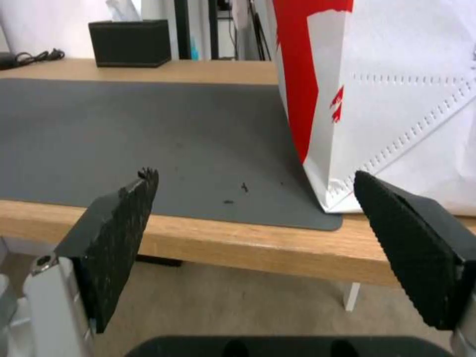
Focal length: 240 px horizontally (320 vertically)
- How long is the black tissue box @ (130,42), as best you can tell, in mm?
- 230 mm
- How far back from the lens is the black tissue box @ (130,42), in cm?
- 72.1 cm
